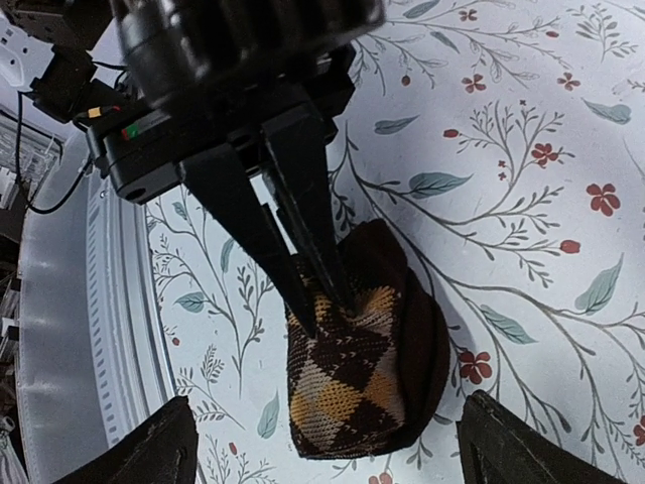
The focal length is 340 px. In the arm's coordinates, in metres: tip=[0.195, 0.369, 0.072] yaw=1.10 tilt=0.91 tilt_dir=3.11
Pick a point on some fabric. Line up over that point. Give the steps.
Fabric: pixel (368, 380)
Going straight down, the gripper lands at: (351, 408)
Gap right in the image: about 0.004 m
Gap up in the image: about 0.010 m
Image right, in the arm's axes = (cos(yaw), sin(yaw)) = (cos(1.10), sin(1.10)) = (0.454, 0.891)
Image up, in the arm's axes = (-sin(yaw), cos(yaw)) = (-0.891, 0.454)
Move = gap right * image right + gap up * image up = 0.004 * (0.454, 0.891) + 0.010 * (-0.891, 0.454) = (-0.007, 0.008) m
Target = tip + move = (0.195, 0.369) + (-0.007, 0.008) = (0.188, 0.377) m
Distance to move = sqrt((-0.007)^2 + 0.008^2) = 0.011 m
Lined up to begin with (within 0.02 m)? 0.011 < 0.02, so yes
